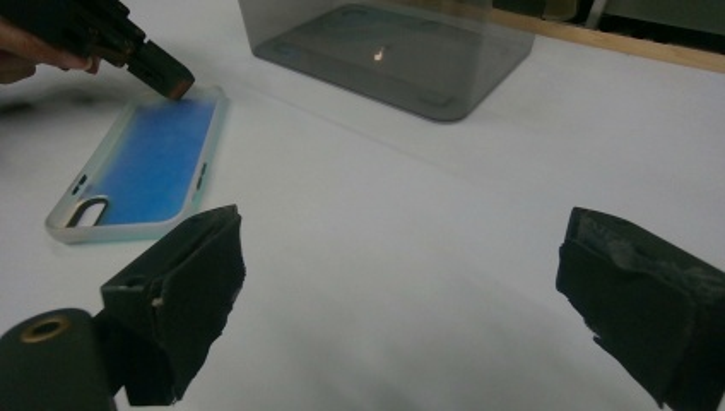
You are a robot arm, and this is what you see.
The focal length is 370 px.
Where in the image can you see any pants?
I can't find the pants in this picture.
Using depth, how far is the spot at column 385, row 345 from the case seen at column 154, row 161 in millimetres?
They're about 192 millimetres apart.
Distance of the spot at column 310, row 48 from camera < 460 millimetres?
yes
